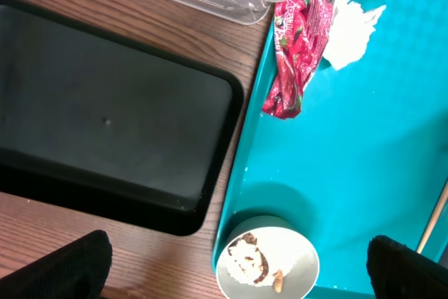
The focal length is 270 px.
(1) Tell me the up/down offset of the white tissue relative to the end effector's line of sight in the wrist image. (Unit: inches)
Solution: up: 2.7 inches
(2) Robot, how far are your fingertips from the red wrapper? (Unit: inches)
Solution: approx. 9.2 inches
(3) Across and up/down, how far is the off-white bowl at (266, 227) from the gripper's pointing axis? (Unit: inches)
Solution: right: 1.2 inches, then down: 5.6 inches
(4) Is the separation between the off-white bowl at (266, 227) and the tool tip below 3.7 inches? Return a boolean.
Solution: false
